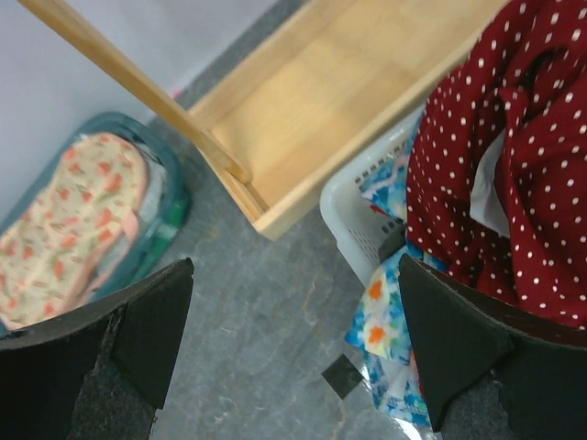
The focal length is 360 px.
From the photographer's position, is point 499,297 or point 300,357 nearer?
point 499,297

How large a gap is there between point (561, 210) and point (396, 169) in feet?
0.485

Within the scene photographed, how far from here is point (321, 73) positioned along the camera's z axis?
1.776 feet

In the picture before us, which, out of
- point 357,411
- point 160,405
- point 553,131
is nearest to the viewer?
point 160,405

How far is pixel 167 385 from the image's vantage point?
121 millimetres

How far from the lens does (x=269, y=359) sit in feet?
1.500

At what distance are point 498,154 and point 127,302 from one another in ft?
0.812

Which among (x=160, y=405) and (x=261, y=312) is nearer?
(x=160, y=405)

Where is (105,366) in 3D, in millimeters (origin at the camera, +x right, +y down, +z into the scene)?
(-45, 34, 83)

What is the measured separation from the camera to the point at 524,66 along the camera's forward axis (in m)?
0.212

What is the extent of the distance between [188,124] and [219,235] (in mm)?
189

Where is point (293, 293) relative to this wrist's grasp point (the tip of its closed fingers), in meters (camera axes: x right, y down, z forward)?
(-0.006, 0.076, 0.321)

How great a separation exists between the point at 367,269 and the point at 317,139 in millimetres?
240

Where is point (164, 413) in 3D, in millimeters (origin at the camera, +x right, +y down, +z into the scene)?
(-183, 262, 484)

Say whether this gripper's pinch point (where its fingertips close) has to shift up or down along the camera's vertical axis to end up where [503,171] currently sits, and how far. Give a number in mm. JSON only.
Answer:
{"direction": "up", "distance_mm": 50}

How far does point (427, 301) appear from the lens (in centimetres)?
11.5

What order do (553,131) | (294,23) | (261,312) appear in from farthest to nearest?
(294,23) > (261,312) > (553,131)

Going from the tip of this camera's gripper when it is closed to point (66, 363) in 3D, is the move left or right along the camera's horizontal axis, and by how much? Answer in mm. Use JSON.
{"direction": "left", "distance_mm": 44}

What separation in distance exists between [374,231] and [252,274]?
18.0 cm

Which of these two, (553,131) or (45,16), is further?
(45,16)

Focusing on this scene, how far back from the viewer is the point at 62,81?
525 mm

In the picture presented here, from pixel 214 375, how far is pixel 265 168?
295 mm

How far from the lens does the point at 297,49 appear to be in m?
0.566

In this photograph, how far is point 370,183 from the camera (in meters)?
0.372

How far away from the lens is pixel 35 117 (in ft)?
1.757

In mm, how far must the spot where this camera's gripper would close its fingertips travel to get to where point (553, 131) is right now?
180

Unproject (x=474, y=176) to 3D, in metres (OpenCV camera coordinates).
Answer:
(0.129, -0.033, 0.261)
